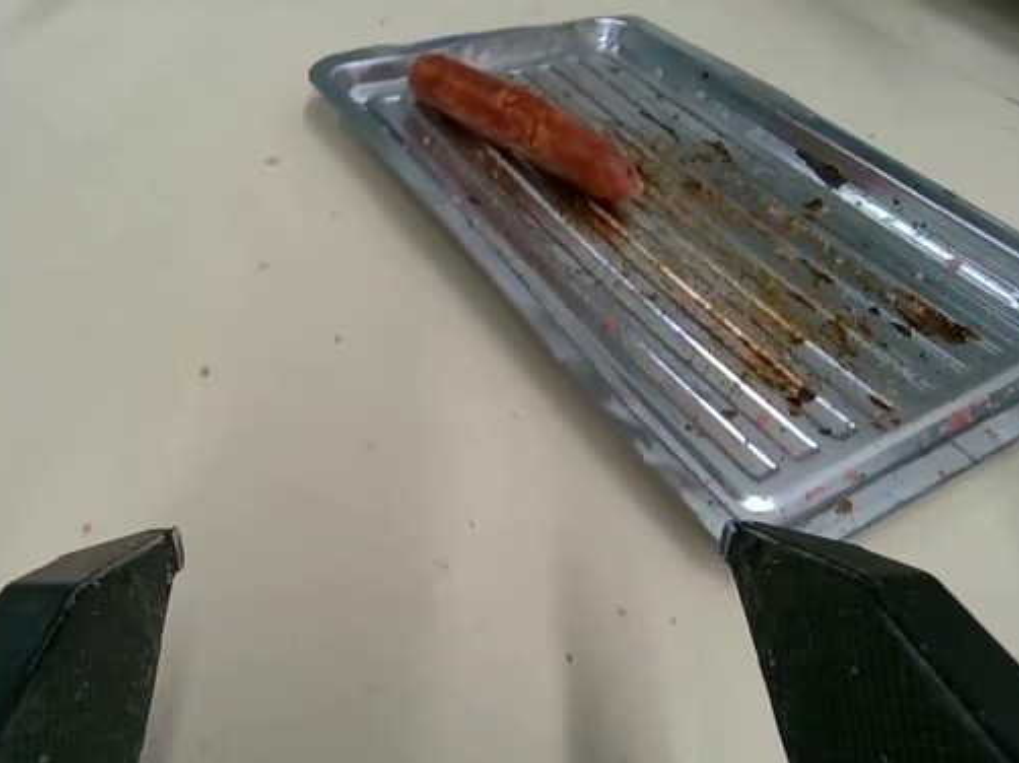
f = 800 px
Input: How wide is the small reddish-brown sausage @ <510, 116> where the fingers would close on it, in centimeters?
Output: ~1.8 centimeters.
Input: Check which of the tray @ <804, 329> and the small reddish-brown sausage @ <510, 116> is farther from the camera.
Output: The small reddish-brown sausage.
